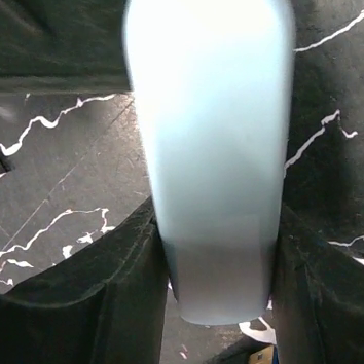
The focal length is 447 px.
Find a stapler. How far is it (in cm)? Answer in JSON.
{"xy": [210, 136], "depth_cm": 8.6}
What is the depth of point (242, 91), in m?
0.08
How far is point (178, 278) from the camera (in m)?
0.12
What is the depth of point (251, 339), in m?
0.17
